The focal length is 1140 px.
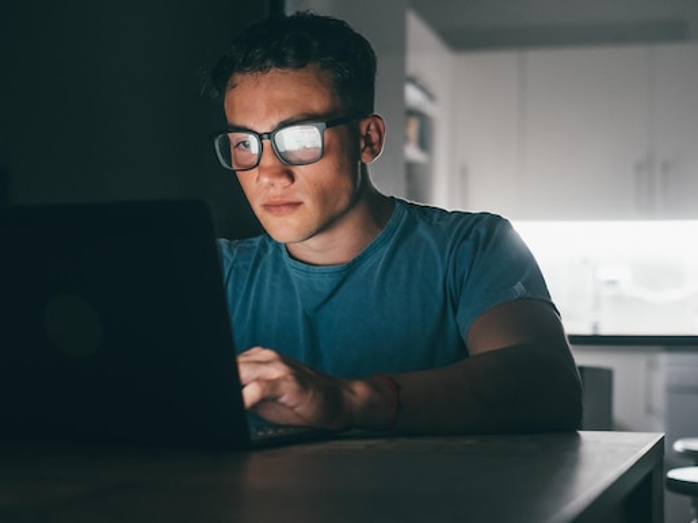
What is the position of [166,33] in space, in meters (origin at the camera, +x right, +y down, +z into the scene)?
(-0.47, -0.59, 2.97)

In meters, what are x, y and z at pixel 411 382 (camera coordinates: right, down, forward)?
(0.06, 0.11, 1.04)

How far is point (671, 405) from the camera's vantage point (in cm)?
375

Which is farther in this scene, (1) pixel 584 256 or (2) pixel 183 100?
(1) pixel 584 256

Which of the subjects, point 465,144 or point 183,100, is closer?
point 183,100

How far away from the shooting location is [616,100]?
15.2 feet

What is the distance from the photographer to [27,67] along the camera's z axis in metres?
3.05

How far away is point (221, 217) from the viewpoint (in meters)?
2.85

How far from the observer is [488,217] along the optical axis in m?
1.56

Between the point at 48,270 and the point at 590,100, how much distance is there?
4.02 metres

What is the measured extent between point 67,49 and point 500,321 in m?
2.02

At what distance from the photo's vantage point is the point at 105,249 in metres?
0.86

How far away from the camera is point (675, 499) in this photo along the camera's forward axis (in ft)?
12.3

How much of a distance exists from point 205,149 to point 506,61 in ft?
7.29

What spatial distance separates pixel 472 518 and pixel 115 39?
260 centimetres

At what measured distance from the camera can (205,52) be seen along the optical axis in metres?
2.94

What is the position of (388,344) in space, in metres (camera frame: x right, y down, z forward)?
(0.05, 0.11, 1.50)

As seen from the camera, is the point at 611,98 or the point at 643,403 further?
the point at 611,98

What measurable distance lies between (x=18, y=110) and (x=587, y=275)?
2764 mm

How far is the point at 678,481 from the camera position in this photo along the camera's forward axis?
6.35 ft

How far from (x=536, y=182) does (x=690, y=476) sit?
288 cm

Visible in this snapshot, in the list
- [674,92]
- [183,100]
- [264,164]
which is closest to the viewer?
[264,164]

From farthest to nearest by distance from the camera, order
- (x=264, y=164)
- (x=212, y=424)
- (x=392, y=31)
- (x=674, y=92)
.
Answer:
(x=674, y=92), (x=392, y=31), (x=264, y=164), (x=212, y=424)
